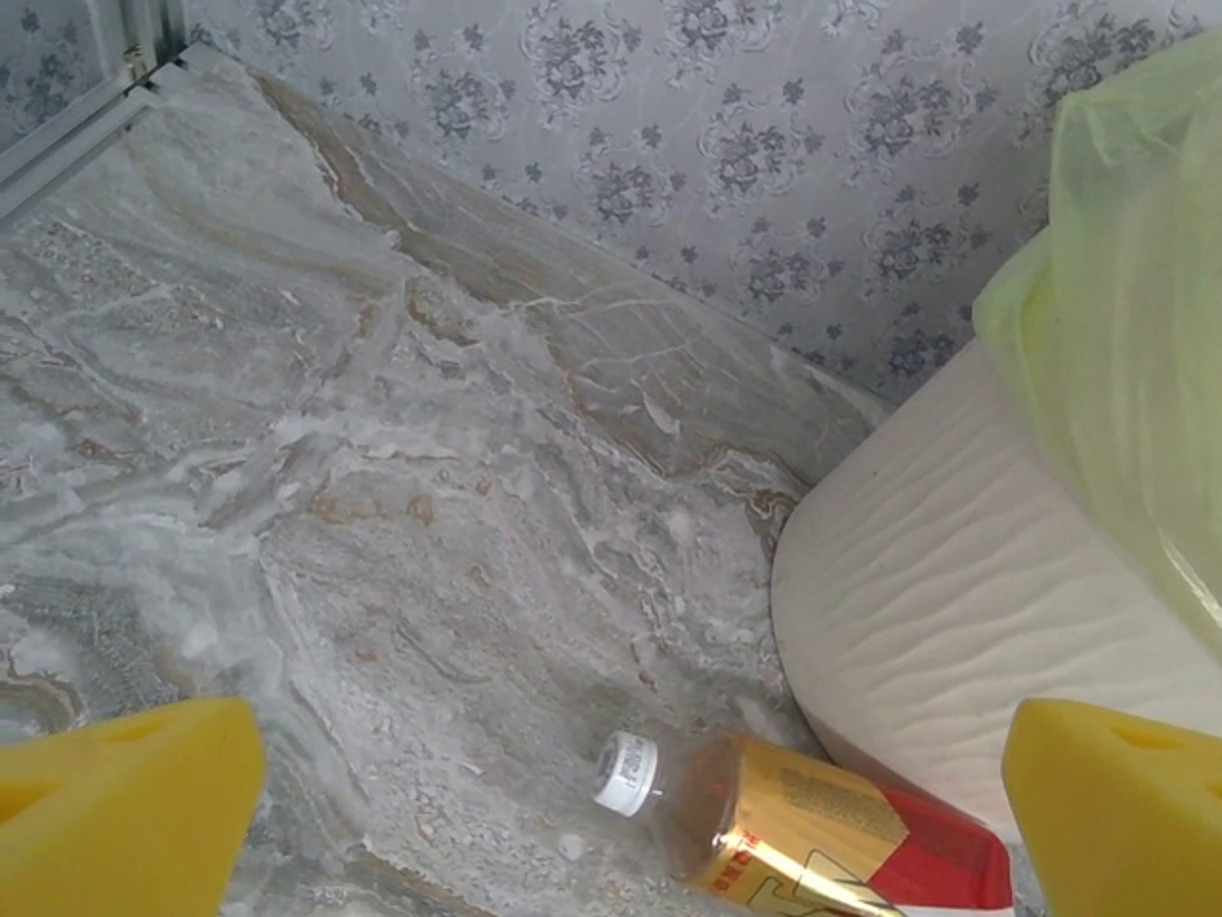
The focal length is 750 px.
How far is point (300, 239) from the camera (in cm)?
41.5
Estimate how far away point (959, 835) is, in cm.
31.9
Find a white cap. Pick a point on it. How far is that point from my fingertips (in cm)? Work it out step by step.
Where the fingertips would meet: pixel (630, 741), depth ≈ 9.3 cm
White cap: pixel (631, 755), depth ≈ 30.0 cm
Ahead = object depth - fingertip depth = 30.0 - 9.3 = 20.7 cm
Right of the fingertips ≈ 0.3 cm
Down from the fingertips ≈ 8.4 cm
Straight-line distance = √(ahead² + right² + down²) = √(20.7² + 0.3² + 8.4²) = 22.3 cm
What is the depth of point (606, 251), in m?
0.503
